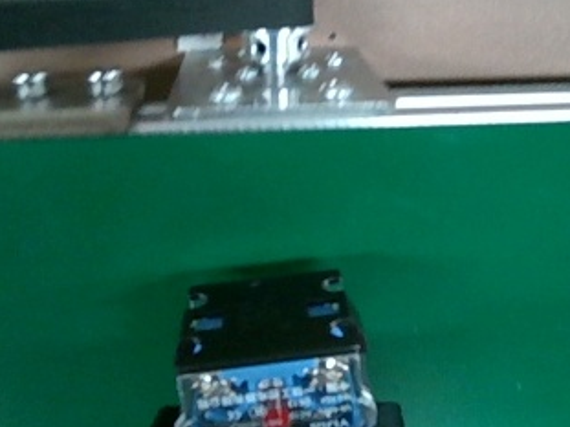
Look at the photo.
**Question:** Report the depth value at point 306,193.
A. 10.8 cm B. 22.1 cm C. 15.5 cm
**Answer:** C.

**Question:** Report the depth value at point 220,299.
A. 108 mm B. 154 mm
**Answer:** B.

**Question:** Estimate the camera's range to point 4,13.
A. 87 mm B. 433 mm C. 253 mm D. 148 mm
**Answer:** D.

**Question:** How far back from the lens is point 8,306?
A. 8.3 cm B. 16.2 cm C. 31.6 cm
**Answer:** B.

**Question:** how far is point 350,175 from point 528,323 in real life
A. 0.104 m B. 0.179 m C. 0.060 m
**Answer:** C.

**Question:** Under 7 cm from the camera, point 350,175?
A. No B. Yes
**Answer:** A.

